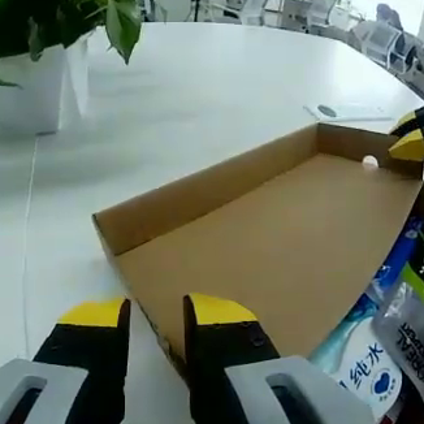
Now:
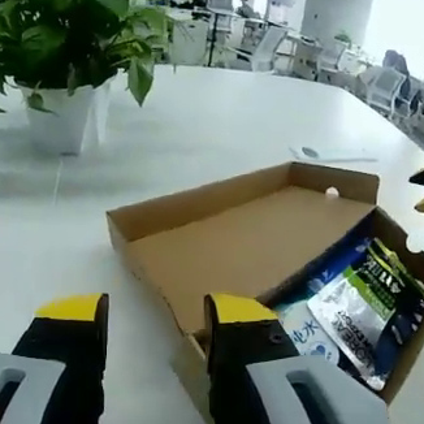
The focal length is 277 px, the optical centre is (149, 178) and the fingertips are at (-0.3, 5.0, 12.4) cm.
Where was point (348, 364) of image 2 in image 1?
[409, 387]
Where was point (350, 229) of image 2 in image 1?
[406, 214]
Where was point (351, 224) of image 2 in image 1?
[406, 207]
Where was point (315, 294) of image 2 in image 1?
[376, 306]
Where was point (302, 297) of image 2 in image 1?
[363, 312]
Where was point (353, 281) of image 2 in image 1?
[412, 283]
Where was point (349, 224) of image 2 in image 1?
[403, 207]
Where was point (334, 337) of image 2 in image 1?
[398, 359]
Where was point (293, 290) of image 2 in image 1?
[354, 305]
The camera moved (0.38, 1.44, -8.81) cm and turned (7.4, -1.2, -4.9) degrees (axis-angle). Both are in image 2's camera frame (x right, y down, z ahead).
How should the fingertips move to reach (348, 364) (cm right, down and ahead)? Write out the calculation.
In image 1: (409, 387)
Lens distortion: too large to triangulate
Estimated depth ≈ 14.0 cm
Right of the camera ≈ 16.1 cm
Down from the camera ≈ 15.1 cm
From the fingertips = (right, down, depth) − fingertips = (16.1, 15.1, 14.0) − (-0.3, 5.0, 12.4) = (16.4, 10.1, 1.6) cm
If I closed now, would that point be between the fingertips? no
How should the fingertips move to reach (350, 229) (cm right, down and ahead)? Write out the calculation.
In image 1: (406, 214)
Lens distortion: too large to triangulate
Estimated depth ≈ 23.2 cm
Right of the camera ≈ 21.2 cm
Down from the camera ≈ 5.4 cm
From the fingertips = (right, down, depth) − fingertips = (21.2, 5.4, 23.2) − (-0.3, 5.0, 12.4) = (21.5, 0.4, 10.8) cm
If I closed now, would that point be between the fingertips? no
